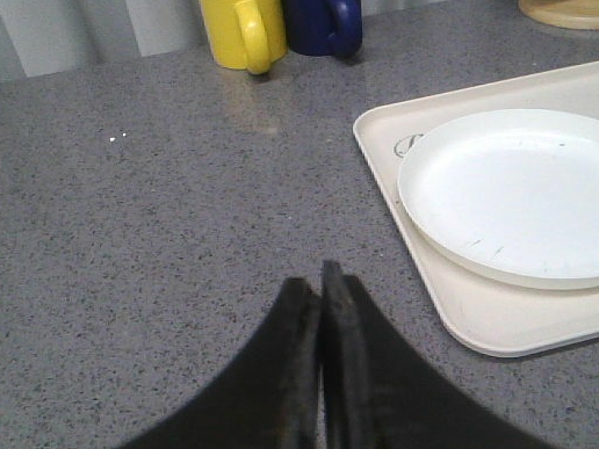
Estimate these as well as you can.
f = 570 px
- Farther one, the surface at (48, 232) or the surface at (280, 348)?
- The surface at (48, 232)
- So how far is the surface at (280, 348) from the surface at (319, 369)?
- 0.021 meters
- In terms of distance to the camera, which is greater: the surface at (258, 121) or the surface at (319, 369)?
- The surface at (258, 121)
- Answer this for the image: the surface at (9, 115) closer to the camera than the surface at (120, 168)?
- Nope
